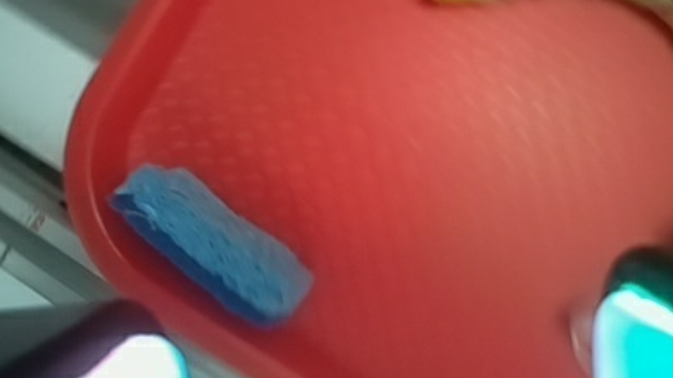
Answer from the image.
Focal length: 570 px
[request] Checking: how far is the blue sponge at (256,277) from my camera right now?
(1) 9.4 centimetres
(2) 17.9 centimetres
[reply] 2
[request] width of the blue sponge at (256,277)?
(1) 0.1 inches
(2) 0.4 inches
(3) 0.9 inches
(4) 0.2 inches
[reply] 3
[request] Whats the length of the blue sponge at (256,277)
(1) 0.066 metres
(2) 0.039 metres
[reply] 1
